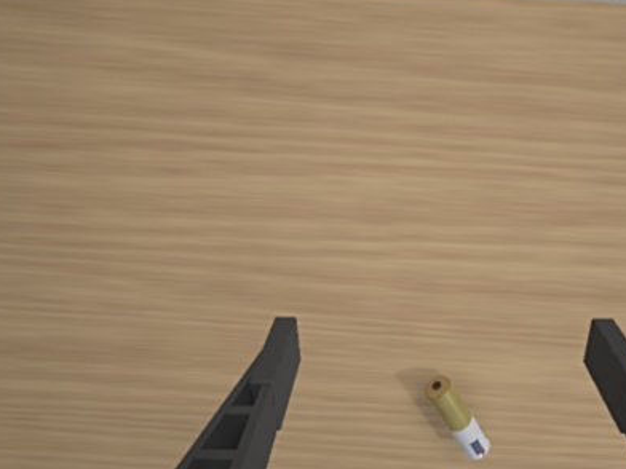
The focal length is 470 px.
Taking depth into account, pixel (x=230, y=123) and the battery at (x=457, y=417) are 18 cm apart.
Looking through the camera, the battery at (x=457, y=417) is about 23 cm away.
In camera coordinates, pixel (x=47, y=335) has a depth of 26 cm.
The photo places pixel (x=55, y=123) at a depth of 21 cm.
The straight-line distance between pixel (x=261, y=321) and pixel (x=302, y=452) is 9 cm.
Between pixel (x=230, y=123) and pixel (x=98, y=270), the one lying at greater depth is pixel (x=98, y=270).
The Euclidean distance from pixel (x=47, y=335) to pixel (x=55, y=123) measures 11 cm.
